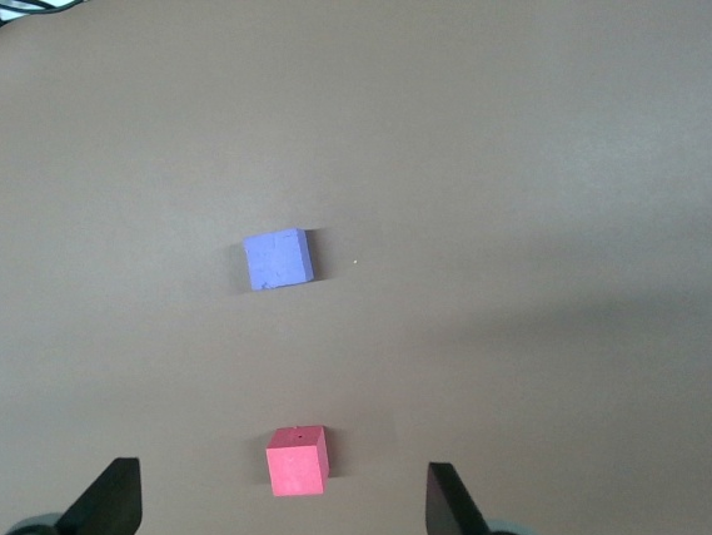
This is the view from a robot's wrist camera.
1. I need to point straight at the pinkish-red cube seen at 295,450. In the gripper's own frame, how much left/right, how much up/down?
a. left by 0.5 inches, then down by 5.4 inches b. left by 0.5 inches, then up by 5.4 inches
a
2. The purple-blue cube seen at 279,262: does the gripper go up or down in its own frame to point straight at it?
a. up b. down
a
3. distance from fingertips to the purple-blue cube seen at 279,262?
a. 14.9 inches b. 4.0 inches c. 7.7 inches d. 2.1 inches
a
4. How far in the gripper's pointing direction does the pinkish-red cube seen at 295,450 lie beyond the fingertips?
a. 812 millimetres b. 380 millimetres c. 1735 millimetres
b
